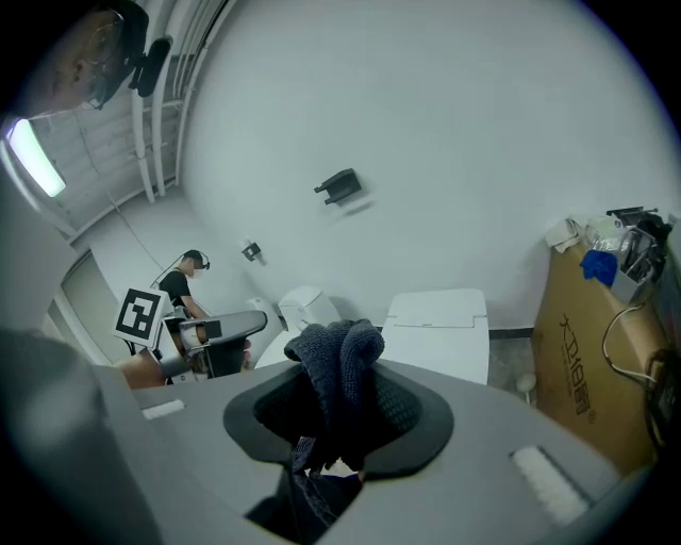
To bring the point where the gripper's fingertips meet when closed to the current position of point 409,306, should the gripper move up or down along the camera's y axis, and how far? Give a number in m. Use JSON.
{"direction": "down", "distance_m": 0.078}

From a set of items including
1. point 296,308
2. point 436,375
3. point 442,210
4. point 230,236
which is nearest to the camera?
point 436,375

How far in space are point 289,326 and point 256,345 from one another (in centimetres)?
71.8

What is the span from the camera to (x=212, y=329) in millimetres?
161

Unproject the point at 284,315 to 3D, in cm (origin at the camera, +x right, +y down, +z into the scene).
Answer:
(-42.3, 29.3, 115.8)

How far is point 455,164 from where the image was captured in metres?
0.418

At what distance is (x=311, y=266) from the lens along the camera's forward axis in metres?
1.180

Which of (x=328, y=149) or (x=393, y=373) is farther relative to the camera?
(x=328, y=149)

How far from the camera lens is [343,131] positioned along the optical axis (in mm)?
522

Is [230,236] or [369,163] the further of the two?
[230,236]

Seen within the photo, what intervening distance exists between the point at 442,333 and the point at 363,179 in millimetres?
686

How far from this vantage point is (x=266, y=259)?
4.772 feet

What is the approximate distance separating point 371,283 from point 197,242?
243.9 cm

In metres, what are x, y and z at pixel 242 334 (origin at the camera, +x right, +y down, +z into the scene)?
(-0.126, 0.074, 0.180)

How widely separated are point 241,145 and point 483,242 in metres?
1.443

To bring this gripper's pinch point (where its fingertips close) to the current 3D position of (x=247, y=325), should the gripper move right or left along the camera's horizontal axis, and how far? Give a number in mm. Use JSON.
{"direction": "left", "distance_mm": 115}

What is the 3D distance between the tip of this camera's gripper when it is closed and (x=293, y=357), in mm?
27

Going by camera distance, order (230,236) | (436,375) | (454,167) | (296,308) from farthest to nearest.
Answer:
1. (230,236)
2. (296,308)
3. (454,167)
4. (436,375)

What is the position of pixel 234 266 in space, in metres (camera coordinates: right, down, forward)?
(-1.549, -0.150, 2.097)

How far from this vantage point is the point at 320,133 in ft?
1.850

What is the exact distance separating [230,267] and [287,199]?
1766mm

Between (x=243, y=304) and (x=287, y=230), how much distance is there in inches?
65.36

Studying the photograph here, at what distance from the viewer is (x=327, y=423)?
74mm

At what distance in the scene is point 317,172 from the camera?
699 millimetres

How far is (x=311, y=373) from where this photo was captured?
0.262ft

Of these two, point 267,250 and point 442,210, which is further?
point 267,250

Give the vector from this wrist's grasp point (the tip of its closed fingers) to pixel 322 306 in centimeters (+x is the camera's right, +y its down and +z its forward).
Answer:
(-10.5, 13.0, 88.8)
